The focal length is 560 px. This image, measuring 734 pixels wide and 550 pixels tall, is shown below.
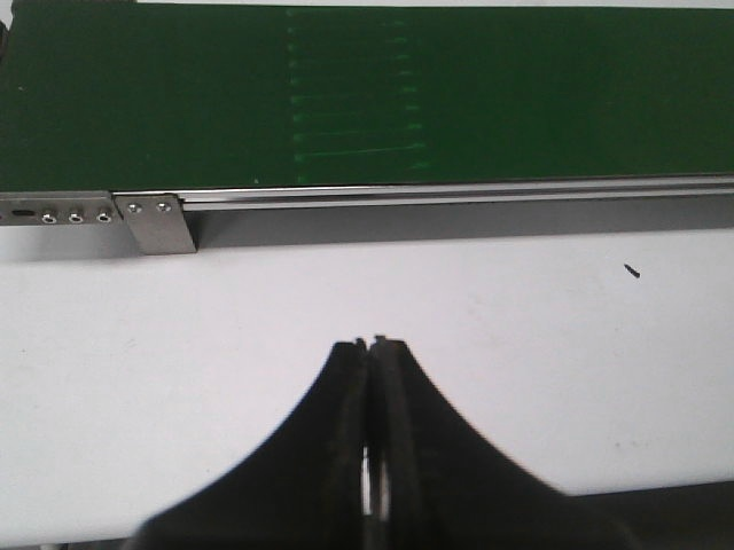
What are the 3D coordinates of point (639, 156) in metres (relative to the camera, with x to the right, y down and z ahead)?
(0.172, -0.059, 0.359)

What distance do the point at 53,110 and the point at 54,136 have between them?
0.021 metres

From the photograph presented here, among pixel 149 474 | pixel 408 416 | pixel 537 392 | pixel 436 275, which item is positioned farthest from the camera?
pixel 436 275

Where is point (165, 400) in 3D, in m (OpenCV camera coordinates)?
(-0.118, 0.088, 0.329)

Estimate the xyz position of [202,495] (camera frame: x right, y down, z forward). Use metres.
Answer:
(-0.019, 0.028, 0.064)

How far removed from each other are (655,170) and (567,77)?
0.286 feet

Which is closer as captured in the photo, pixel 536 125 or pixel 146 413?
pixel 146 413

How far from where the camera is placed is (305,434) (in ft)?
0.266

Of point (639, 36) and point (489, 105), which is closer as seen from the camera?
point (489, 105)

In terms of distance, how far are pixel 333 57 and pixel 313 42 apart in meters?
0.018

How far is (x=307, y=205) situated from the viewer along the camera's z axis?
339mm

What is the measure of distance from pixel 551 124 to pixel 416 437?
0.325 metres

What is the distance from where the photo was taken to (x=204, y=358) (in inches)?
13.49

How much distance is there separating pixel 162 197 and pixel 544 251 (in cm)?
25.6

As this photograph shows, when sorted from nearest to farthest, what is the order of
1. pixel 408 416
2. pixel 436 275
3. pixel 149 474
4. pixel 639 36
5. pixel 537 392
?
1. pixel 408 416
2. pixel 149 474
3. pixel 537 392
4. pixel 436 275
5. pixel 639 36

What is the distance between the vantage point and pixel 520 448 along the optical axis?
1.095ft

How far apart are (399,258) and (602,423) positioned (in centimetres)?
16.2

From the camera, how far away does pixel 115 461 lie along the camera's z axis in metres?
0.312

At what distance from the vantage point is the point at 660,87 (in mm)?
390

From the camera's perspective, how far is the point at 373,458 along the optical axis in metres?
0.105

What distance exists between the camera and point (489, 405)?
344mm

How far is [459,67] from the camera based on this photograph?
0.382 metres

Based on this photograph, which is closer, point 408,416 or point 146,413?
point 408,416
